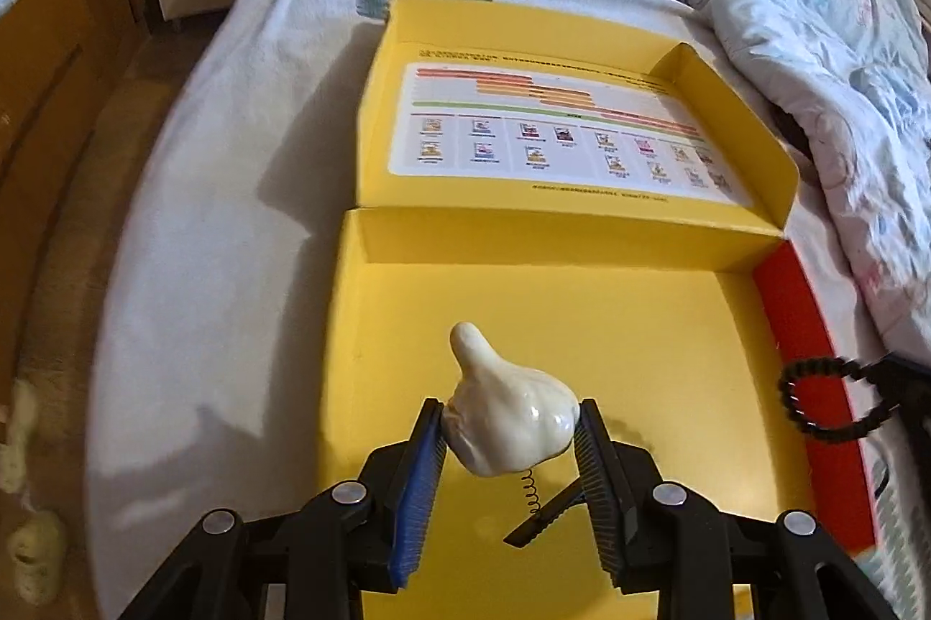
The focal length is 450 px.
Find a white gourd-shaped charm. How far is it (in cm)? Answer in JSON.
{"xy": [510, 417], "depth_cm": 10.3}
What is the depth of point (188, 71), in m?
0.889
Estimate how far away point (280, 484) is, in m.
0.209
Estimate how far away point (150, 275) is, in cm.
25.0
